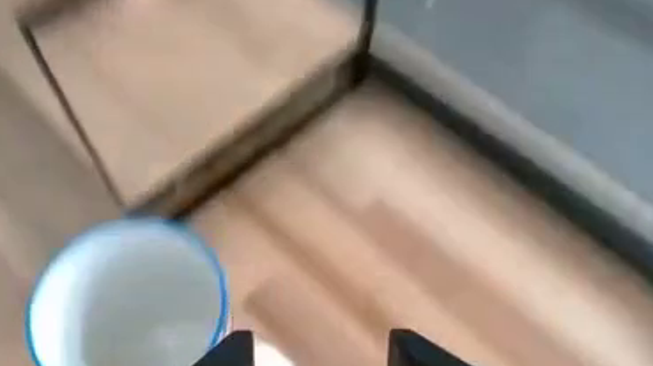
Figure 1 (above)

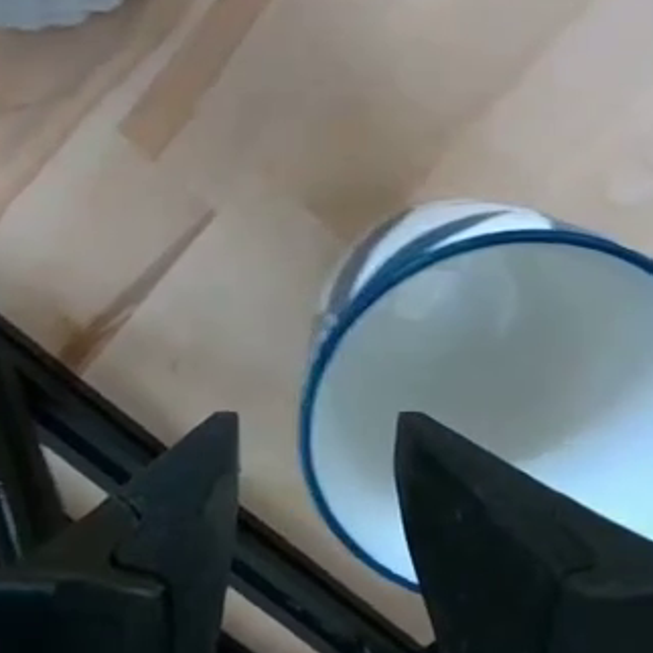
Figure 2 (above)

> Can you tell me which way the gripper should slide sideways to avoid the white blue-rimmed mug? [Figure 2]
Left
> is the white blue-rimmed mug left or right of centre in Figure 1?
Left
